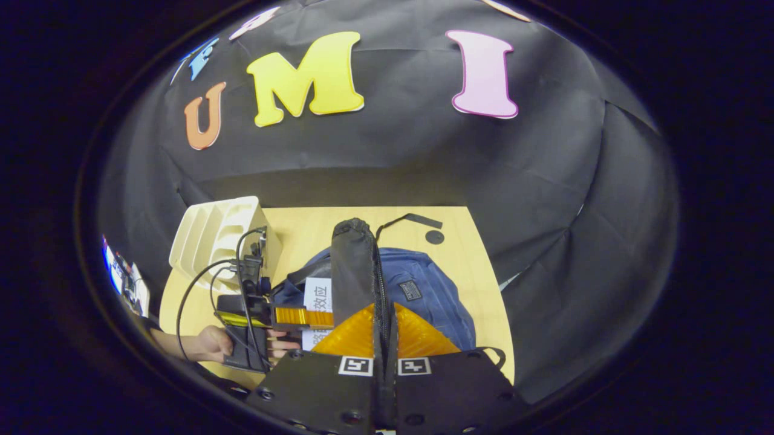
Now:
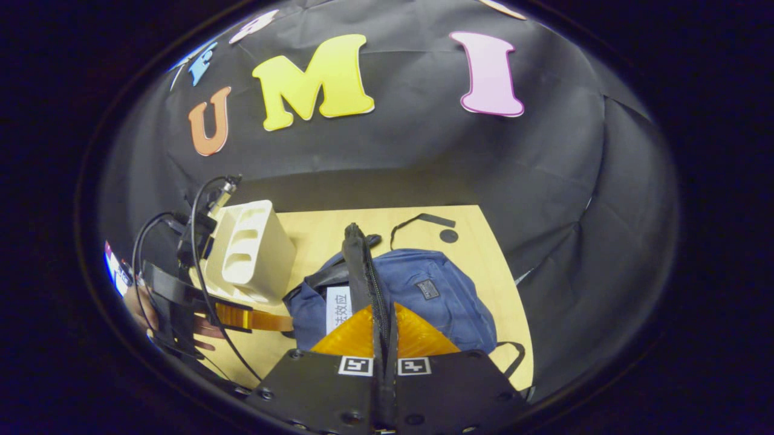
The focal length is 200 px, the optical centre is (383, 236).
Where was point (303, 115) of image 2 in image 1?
[294, 112]
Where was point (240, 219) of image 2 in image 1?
[227, 214]
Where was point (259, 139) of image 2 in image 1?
[250, 135]
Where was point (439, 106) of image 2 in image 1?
[430, 106]
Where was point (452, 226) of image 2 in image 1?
[439, 227]
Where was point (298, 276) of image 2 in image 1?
[282, 272]
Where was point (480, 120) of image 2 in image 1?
[472, 121]
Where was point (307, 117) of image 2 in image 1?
[297, 114]
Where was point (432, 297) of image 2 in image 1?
[414, 298]
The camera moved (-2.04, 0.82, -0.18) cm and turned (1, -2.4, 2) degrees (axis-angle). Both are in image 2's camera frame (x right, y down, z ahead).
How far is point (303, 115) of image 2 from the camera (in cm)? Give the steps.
In image 1: (294, 112)
Lens distortion: too large to triangulate
Depth by eye ≈ 44.0 cm
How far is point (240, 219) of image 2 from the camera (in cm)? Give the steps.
In image 1: (227, 214)
Lens distortion: too large to triangulate
Depth by eye ≈ 42.7 cm
